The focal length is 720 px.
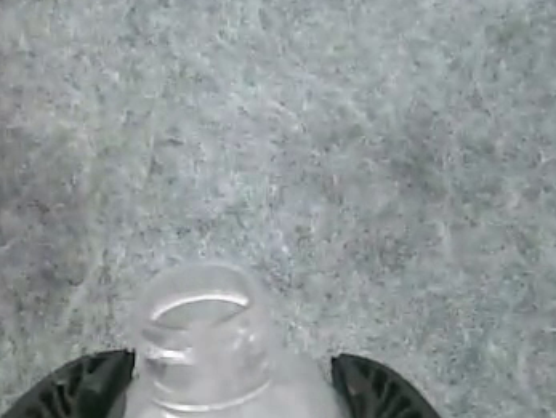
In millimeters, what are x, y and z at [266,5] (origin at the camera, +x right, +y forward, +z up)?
(-4, 226, 62)

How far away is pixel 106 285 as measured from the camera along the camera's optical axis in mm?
217

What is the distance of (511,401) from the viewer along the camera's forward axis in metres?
0.207

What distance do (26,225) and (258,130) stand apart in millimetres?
76

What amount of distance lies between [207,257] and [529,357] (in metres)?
0.098

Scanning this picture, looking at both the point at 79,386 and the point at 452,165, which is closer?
the point at 79,386

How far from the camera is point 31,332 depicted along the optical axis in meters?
0.216

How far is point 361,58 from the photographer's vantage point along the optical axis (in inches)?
8.79

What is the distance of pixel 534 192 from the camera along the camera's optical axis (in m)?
0.216

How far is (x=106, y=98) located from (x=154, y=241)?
0.152ft

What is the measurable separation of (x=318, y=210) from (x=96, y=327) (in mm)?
76

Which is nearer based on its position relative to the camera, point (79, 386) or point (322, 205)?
point (79, 386)

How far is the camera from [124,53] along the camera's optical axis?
0.735ft

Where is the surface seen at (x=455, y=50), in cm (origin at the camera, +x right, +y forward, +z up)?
(5.3, 22.3, 4.8)

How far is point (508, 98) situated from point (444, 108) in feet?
0.062

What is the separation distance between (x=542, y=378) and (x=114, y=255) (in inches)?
5.15

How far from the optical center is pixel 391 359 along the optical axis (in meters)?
0.212

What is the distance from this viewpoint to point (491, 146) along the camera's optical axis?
0.716ft

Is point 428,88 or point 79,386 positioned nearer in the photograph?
point 79,386

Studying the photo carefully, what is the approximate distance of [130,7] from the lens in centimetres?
22.6

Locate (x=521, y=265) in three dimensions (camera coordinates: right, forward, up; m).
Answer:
(0.071, 0.213, -0.017)
